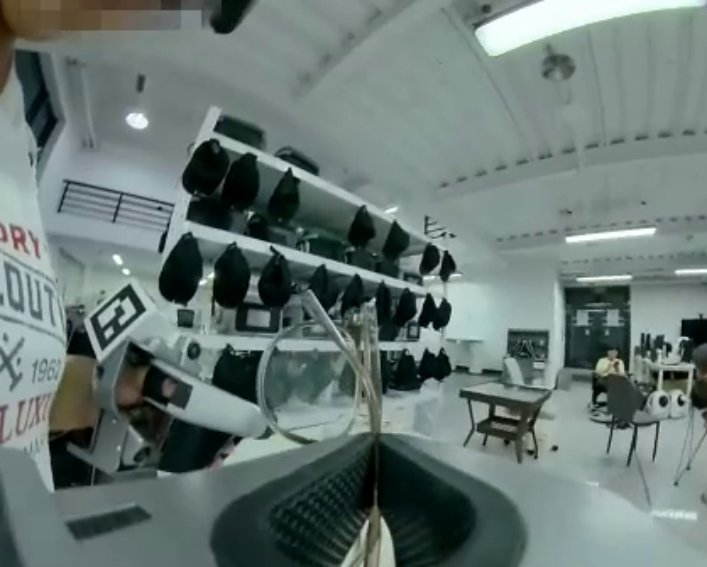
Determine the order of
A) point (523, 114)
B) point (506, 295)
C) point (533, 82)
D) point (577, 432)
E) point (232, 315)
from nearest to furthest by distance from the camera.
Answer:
1. point (232, 315)
2. point (533, 82)
3. point (523, 114)
4. point (577, 432)
5. point (506, 295)

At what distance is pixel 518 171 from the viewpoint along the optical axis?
7.268ft

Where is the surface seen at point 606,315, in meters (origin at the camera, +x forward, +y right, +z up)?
(3.375, 4.643, -0.522)

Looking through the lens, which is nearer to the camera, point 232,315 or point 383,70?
point 232,315

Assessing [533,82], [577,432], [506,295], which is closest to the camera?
[533,82]

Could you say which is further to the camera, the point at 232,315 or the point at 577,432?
the point at 577,432

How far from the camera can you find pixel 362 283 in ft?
4.795

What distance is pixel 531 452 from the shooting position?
5.498ft

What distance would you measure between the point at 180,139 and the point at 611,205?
17.149 ft

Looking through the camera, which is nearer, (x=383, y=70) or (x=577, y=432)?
(x=383, y=70)

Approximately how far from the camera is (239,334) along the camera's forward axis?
3.698 ft

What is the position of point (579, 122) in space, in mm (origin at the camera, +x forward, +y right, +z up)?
(1451, 1805, 1382)

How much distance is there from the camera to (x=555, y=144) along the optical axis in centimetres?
179.9

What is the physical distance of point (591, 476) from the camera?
3.754 ft

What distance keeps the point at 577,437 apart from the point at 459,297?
10.867 feet

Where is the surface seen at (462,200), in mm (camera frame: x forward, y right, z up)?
(3095, 1409, 1110)

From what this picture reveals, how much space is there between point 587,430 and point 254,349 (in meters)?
3.510

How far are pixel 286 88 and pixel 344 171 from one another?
4.045 ft

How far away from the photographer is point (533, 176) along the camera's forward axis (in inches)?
82.32

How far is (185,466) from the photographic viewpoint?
0.547ft

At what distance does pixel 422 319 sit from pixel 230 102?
243.3 centimetres

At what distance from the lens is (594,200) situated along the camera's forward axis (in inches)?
91.89

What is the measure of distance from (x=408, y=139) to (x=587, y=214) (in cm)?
268.3
